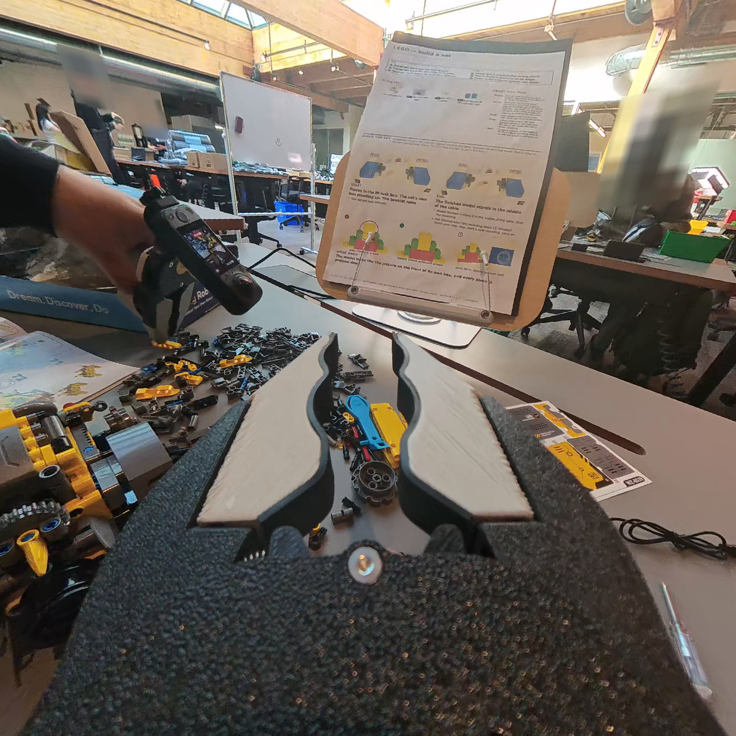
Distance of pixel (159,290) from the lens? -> It's 0.317 m away.
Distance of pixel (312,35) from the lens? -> It's 4.992 m away.
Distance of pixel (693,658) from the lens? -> It's 0.176 m away.
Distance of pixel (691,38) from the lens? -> It's 3.987 m away.
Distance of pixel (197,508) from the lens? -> It's 0.064 m away.
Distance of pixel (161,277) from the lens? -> It's 0.308 m away.
